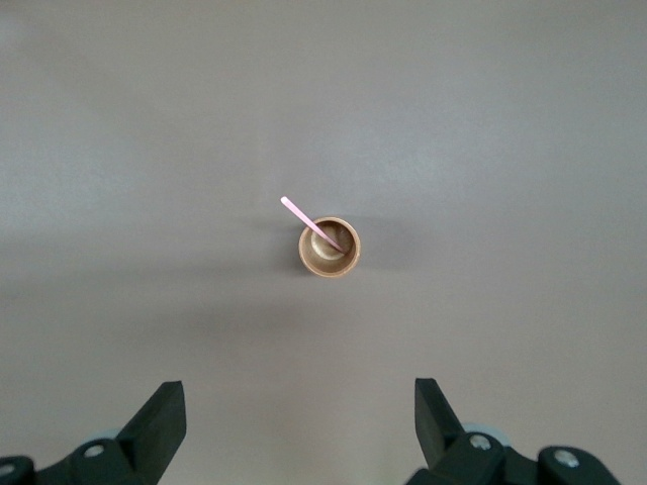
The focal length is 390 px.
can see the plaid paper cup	no
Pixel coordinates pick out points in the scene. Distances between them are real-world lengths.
Distance (the spot at column 452, row 318, the spot at column 42, row 247)	70 cm
the spot at column 484, row 330 camera distance	65 cm
less depth (the spot at column 71, row 458 vs the tan wooden cup)	the spot at column 71, row 458
